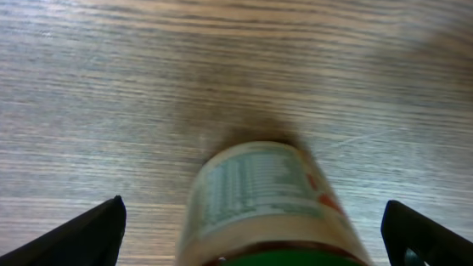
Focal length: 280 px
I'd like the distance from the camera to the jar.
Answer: around 7.8 centimeters
